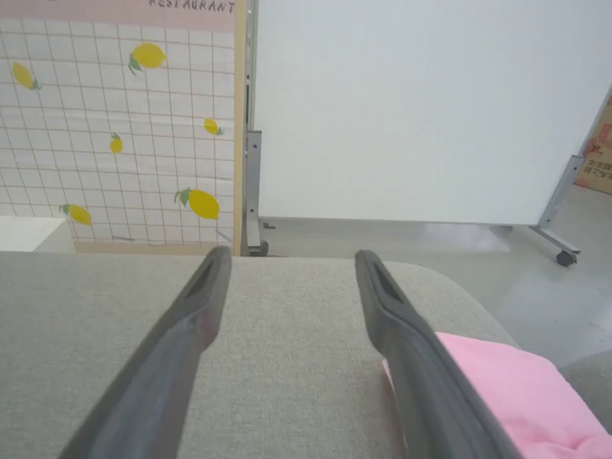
between the surface at x=213, y=281 and the garment at x=510, y=389 which is further from camera
It would be the garment at x=510, y=389.
How much distance lies between the garment at x=510, y=389 and the surface at x=219, y=266, point to point? I need it in millimeters.
About 226 millimetres apart.
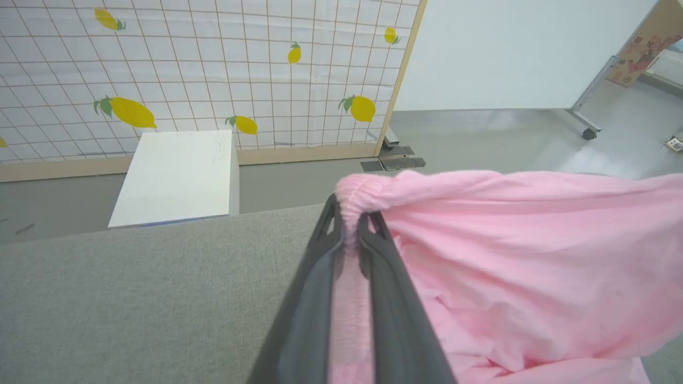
between the white box at x=176, y=176 and the grey padded table at x=134, y=298 which is further from camera
It would be the white box.
How much distance lies between the white box at x=176, y=176 and the grey padded table at x=134, y=298, point to point? I need it in millimeters.
About 430 millimetres apart.
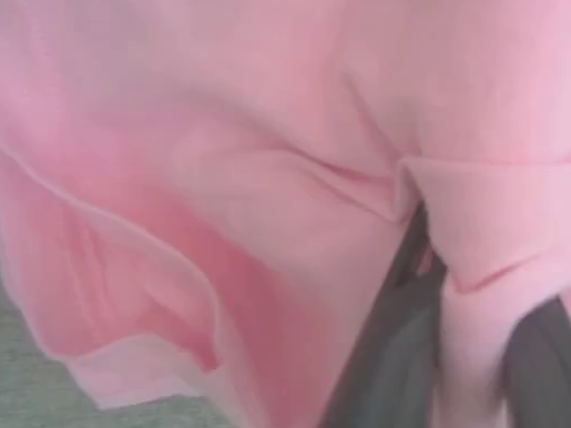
between the surface at x=237, y=286 and the garment at x=293, y=89 which is further from camera
It would be the surface at x=237, y=286.
How much distance lies between the garment at x=293, y=89 and the surface at x=2, y=121, point to point? I need it in millimeters.
About 75 millimetres apart.
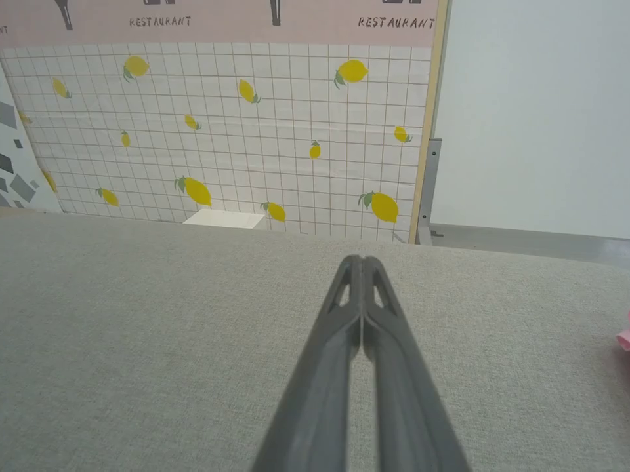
between the surface at x=261, y=292 and the surface at x=256, y=146 which is further from camera
It would be the surface at x=256, y=146.
How much distance lies between the surface at x=452, y=71 and the surface at x=261, y=292, point to point? I need it in millimeters.
About 843 millimetres apart.
